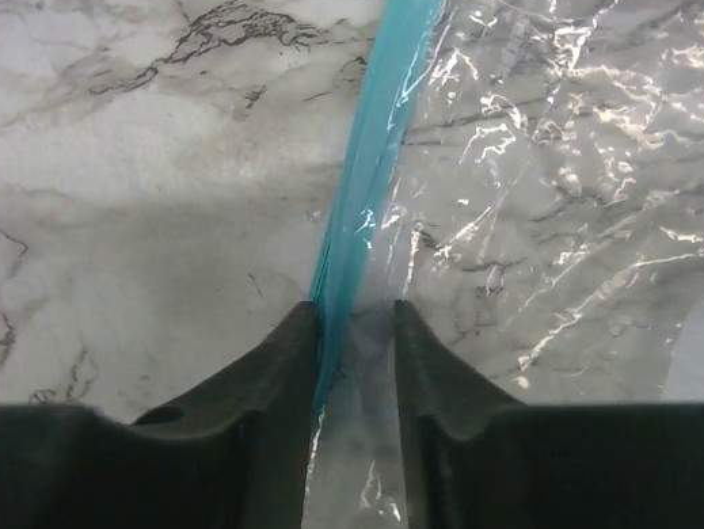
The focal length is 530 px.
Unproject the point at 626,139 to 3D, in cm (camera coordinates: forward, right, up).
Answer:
(13.8, 7.4, 3.4)

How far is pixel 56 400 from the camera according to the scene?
170 millimetres

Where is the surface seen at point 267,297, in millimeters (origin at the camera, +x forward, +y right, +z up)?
(157, -24, -10)

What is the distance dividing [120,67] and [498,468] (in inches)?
6.07

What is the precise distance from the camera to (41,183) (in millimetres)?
160

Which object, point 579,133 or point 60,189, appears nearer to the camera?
point 579,133

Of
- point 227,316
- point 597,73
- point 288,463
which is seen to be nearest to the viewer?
point 288,463

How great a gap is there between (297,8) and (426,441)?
12.4cm

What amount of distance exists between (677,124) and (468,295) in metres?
0.072

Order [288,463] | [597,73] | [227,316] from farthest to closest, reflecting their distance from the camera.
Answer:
[227,316], [597,73], [288,463]

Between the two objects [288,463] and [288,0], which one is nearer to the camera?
[288,463]

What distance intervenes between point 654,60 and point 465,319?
0.283 feet

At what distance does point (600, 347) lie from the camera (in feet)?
0.482

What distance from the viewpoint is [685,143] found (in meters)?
0.136

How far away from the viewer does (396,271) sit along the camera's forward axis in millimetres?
151

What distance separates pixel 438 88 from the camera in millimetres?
143

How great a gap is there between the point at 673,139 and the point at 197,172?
0.433ft

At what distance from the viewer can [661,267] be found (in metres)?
0.142

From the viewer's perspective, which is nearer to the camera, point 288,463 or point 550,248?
point 288,463

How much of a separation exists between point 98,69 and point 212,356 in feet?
0.292

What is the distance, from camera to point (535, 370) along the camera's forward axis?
150 mm

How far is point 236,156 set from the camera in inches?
5.99

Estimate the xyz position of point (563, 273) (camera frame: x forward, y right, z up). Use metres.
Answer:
(0.145, 0.059, -0.002)
